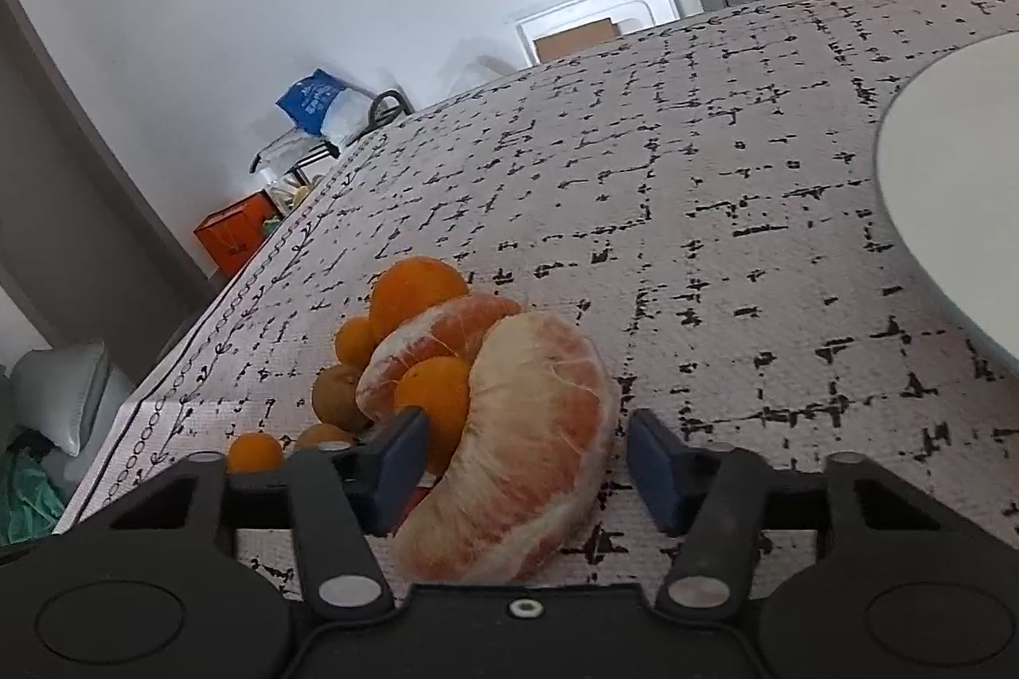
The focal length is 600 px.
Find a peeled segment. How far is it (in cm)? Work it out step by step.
Position in the image: (525, 474)
Opposite edges: (462, 438), (594, 497)
Apparent size = √((594 - 462)² + (497 - 438)²) = 145 px
True size ≈ 3.9 cm
Distance from the camera = focal length × true size / apparent size = 600 × 3.9 / 145 = 16.1 cm
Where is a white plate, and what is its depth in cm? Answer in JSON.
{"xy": [1011, 154], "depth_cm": 15.6}
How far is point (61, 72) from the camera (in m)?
1.892
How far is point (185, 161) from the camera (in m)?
2.301
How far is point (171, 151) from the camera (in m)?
2.275
